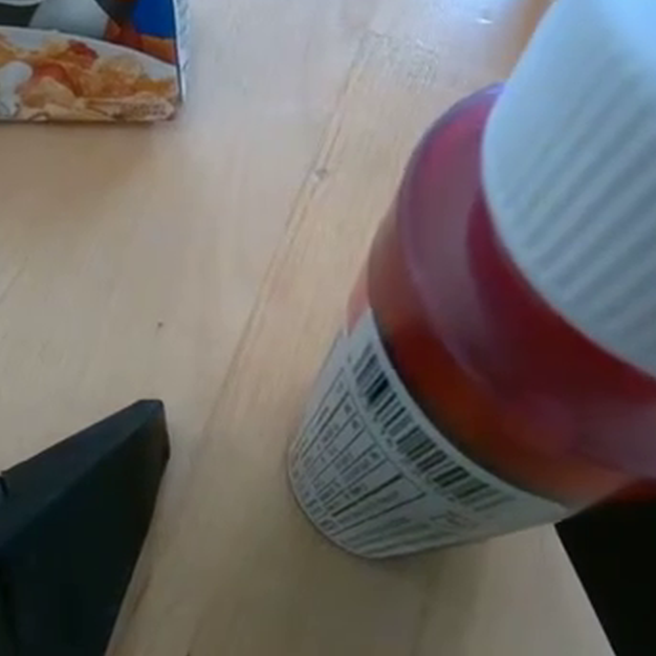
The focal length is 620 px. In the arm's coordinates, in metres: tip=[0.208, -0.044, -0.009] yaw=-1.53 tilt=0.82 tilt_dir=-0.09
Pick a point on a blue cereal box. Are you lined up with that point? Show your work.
Blue cereal box: pixel (39, 46)
Going straight down, the gripper lands at: (345, 429)
Error right in the image ≈ -0.060 m
Error up in the image ≈ 0.068 m
Image right, in the arm's axes = (cos(yaw), sin(yaw)) = (cos(-1.53), sin(-1.53)) = (0.041, -0.999)
Image up, in the arm's axes = (-sin(yaw), cos(yaw)) = (0.999, 0.041)
Move = error right × image right + error up × image up = -0.060 × (0.041, -0.999) + 0.068 × (0.999, 0.041) = (0.065, 0.063) m
Target = tip + move = (0.208, -0.044) + (0.065, 0.063) = (0.273, 0.019) m
Distance to move = √(0.065² + 0.063²) = 0.091 m
Lined up (within 0.02 m)? 0.091 ≥ 0.02, so no
